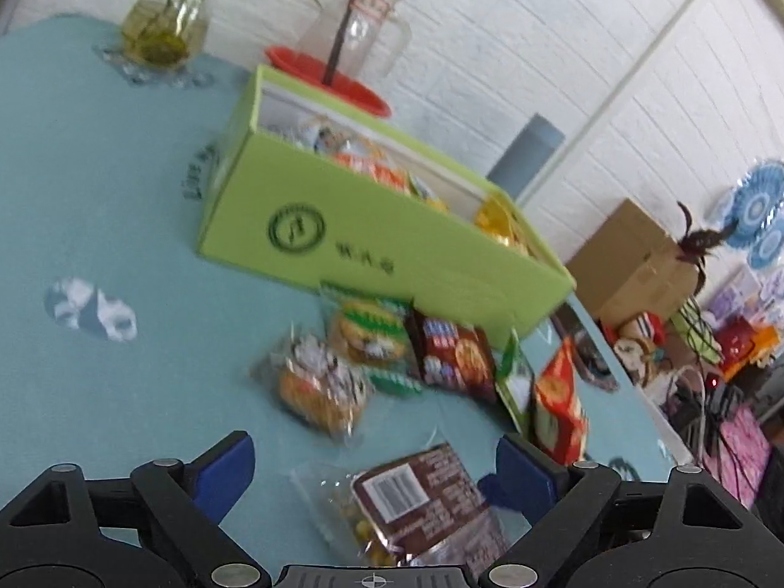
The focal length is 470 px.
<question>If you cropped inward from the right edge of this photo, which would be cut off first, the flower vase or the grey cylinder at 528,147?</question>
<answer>the grey cylinder</answer>
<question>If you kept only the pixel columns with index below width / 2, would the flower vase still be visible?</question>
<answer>yes</answer>
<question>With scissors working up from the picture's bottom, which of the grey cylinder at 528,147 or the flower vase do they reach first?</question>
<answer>the grey cylinder</answer>
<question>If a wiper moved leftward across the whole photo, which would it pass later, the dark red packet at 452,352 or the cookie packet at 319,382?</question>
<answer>the cookie packet</answer>
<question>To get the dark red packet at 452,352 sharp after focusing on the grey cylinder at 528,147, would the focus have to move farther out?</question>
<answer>no</answer>
